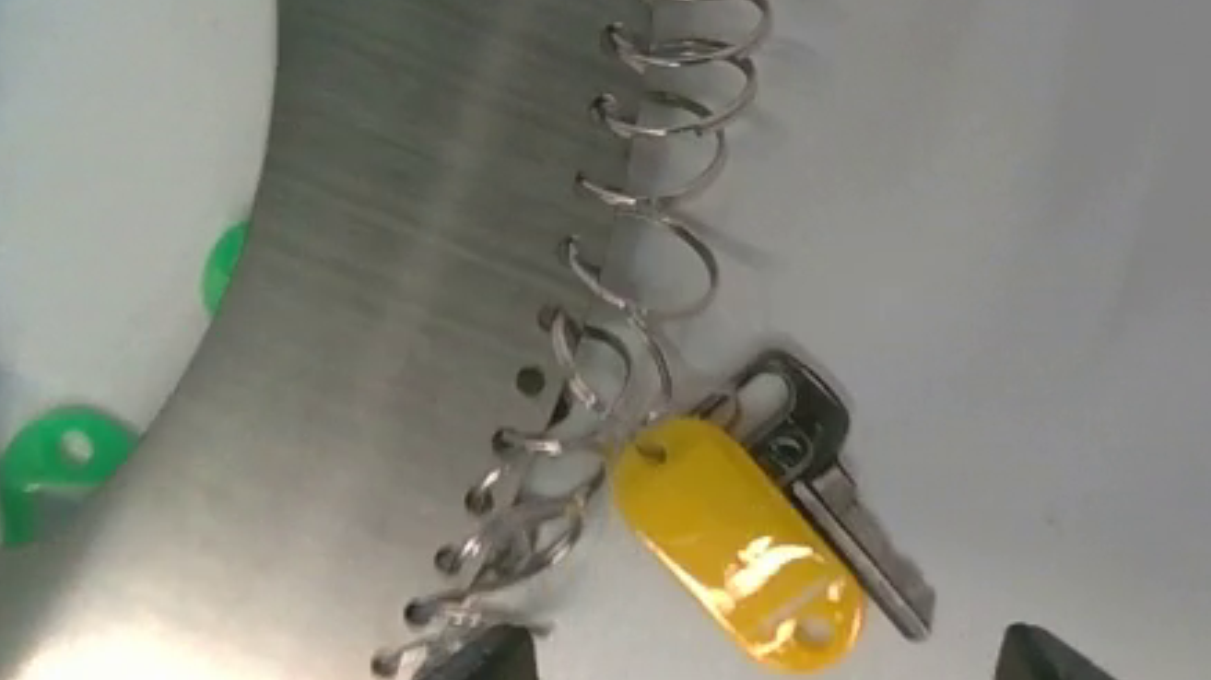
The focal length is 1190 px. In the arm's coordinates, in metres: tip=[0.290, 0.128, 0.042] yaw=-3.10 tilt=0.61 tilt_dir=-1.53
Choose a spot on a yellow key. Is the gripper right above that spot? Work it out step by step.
Yellow key: pixel (714, 521)
Where the gripper would land: (765, 552)
Gap right in the image ~ -0.008 m
Gap up in the image ~ 0.005 m
Image right, in the arm's axes = (cos(yaw), sin(yaw)) = (cos(-3.10), sin(-3.10)) = (-0.999, -0.042)
Image up, in the arm's axes = (-sin(yaw), cos(yaw)) = (0.042, -0.999)
Move = gap right * image right + gap up * image up = -0.008 * (-0.999, -0.042) + 0.005 * (0.042, -0.999) = (0.008, -0.005) m
Target = tip + move = (0.290, 0.128) + (0.008, -0.005) = (0.298, 0.123) m
Length of the move = sqrt(0.008**2 + (-0.005)**2) = 0.009 m
Lined up (within 0.02 m)? 0.009 < 0.02, so yes
